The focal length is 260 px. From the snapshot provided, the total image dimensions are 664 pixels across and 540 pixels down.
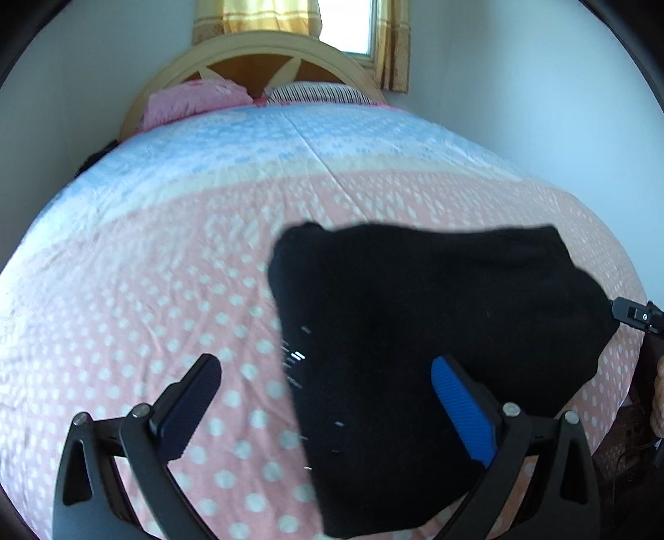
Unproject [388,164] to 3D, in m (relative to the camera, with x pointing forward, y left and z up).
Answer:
(0.386, -0.108, 0.200)

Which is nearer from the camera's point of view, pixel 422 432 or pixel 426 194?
pixel 422 432

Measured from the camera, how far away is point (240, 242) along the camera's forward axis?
0.223m

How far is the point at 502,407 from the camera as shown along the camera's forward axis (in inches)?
2.48

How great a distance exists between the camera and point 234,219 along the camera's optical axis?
0.249 metres

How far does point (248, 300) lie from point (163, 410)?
11.8 cm

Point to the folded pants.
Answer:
(436, 341)

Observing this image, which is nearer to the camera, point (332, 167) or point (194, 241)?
point (194, 241)

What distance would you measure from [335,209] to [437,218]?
0.379ft

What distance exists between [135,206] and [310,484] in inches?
15.25

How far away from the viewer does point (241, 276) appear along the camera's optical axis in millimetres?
193

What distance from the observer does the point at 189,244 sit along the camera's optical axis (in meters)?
0.220

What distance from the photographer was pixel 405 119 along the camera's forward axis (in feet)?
2.955

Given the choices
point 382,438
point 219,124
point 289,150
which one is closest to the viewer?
point 382,438

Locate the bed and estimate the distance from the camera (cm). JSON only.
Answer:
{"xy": [166, 258], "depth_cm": 20.6}

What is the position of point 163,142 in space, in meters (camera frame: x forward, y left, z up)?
(0.599, 0.517, 0.451)

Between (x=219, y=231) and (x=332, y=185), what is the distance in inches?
6.16

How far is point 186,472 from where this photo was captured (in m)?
0.089

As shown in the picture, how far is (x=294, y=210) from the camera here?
264 mm
